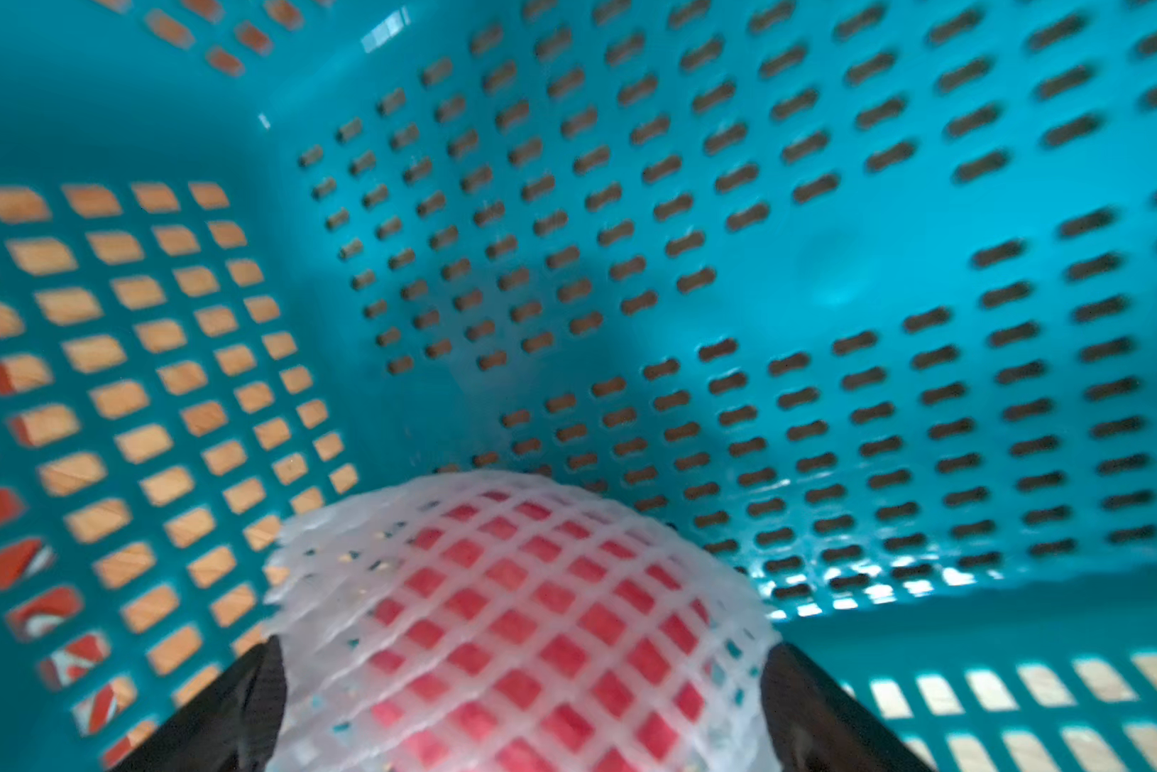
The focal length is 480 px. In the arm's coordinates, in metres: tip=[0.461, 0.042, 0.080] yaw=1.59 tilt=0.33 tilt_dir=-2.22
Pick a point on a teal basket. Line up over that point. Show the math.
Teal basket: pixel (796, 243)
Spot straight below the gripper: (526, 667)
Error right in the picture ~ 0.052 m
Error up in the picture ~ 0.076 m
Picture right, in the arm's axes = (cos(yaw), sin(yaw)) = (cos(1.59), sin(1.59)) = (-0.019, 1.000)
Picture up, in the arm's axes = (-sin(yaw), cos(yaw)) = (-1.000, -0.019)
Move = error right * picture right + error up * picture up = 0.052 * (-0.019, 1.000) + 0.076 * (-1.000, -0.019) = (-0.077, 0.051) m
Goal = tip + move = (0.461, 0.042) + (-0.077, 0.051) = (0.384, 0.093) m
Distance to move = sqrt((-0.077)**2 + 0.051**2) = 0.092 m
Lined up before moving (within 0.02 m)? 0.092 >= 0.02, so no
